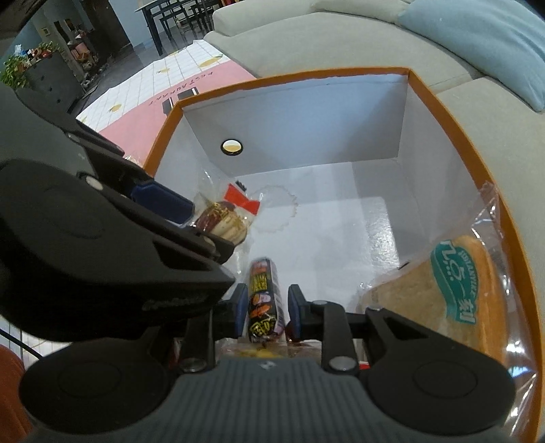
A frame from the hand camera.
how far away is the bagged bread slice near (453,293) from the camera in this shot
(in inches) 3.7
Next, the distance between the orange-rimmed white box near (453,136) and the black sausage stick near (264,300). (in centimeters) 15.2
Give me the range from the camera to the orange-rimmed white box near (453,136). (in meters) 0.123
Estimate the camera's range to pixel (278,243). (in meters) 0.232
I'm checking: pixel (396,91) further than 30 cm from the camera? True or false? false
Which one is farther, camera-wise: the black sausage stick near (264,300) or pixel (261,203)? pixel (261,203)
